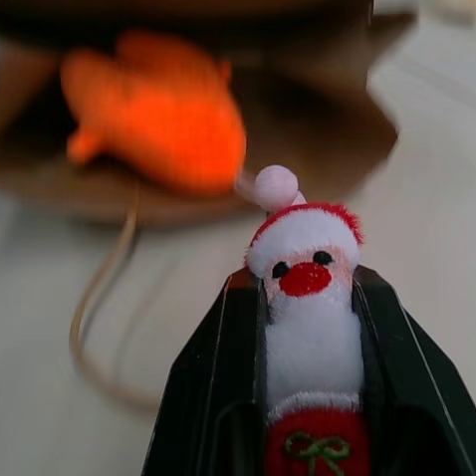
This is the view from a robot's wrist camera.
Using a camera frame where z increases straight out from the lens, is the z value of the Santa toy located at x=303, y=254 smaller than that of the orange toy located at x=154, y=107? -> Yes.
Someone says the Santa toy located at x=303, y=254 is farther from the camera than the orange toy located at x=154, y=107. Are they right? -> No.
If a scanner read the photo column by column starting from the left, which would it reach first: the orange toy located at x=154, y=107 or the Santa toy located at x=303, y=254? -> The orange toy.
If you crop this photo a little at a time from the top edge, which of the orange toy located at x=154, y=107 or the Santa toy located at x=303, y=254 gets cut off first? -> The orange toy.
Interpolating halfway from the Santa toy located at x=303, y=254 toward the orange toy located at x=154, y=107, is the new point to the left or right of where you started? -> Left.
